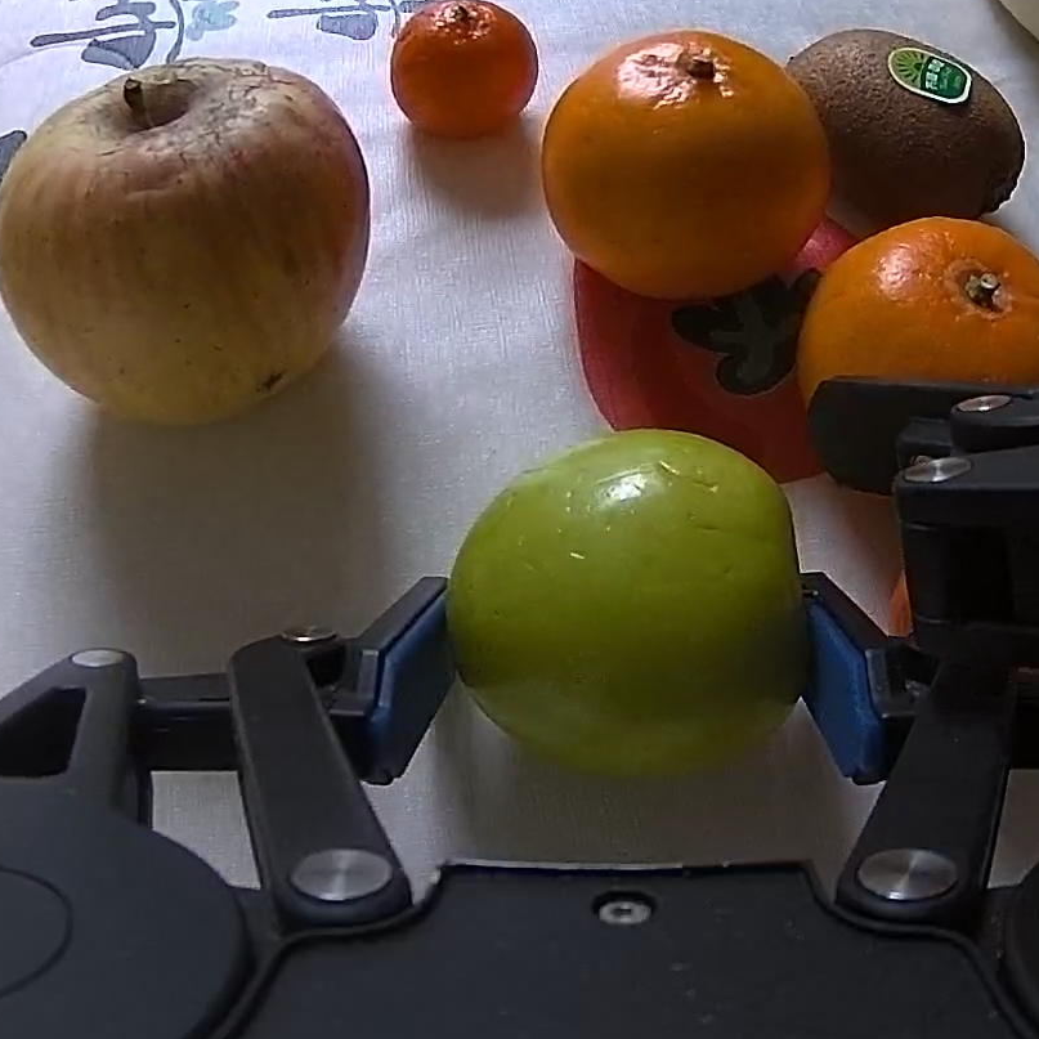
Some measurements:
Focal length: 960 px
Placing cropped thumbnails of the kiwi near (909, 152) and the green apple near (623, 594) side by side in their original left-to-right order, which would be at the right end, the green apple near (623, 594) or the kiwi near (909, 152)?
The kiwi
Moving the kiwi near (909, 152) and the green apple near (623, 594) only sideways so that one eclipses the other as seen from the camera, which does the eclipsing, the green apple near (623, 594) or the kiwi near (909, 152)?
The green apple
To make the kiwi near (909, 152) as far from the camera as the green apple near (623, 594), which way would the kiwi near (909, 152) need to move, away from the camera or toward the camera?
Toward the camera
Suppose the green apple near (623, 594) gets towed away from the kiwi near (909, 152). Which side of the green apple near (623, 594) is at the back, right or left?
Right
